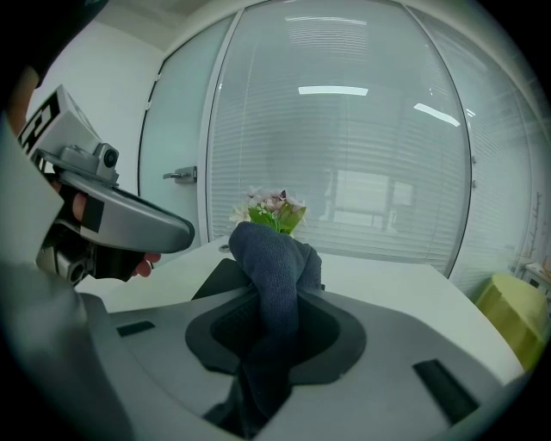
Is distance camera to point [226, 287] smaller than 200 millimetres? yes
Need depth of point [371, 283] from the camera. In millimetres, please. 245 millimetres
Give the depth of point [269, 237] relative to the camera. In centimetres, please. 9.9 centimetres
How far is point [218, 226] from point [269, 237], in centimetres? 50.1 centimetres
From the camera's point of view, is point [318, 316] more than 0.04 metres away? yes
